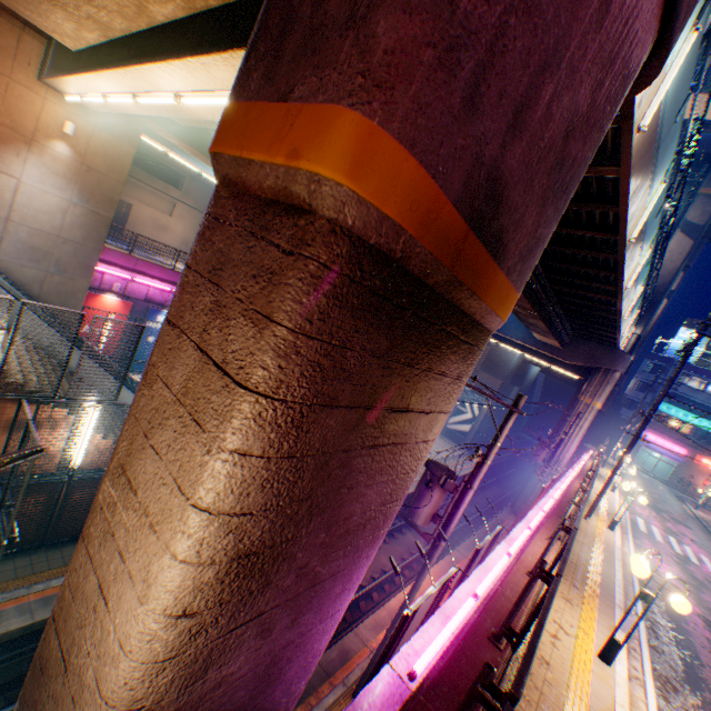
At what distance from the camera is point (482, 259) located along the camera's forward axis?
2902mm

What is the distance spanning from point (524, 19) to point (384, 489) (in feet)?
12.3

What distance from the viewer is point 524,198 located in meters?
2.97

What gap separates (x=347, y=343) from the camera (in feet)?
7.29

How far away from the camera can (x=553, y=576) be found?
4449mm

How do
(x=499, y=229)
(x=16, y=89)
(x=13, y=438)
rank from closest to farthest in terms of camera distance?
(x=499, y=229) → (x=13, y=438) → (x=16, y=89)

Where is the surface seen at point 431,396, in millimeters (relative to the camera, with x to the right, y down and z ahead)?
(754, 402, 3521)

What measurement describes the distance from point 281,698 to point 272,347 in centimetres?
473

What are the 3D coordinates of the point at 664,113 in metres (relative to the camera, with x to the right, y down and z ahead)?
(6.63, -5.17, 7.61)

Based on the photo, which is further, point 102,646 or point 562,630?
point 562,630

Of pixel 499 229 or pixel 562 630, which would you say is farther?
pixel 562 630

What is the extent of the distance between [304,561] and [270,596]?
1.19 feet

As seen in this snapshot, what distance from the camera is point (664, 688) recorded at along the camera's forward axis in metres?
7.41

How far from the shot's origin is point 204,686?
110 inches

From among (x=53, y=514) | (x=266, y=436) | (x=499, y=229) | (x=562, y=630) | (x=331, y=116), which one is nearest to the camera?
(x=331, y=116)

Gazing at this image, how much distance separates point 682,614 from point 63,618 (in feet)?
53.4

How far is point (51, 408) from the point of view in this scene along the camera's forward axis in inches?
360

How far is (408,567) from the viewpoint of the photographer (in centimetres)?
1898

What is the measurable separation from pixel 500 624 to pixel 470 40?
612 centimetres

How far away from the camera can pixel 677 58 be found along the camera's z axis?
21.4 ft

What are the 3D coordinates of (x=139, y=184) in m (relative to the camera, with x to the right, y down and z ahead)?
(-22.07, -17.42, 36.31)

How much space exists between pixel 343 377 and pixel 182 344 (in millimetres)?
1137
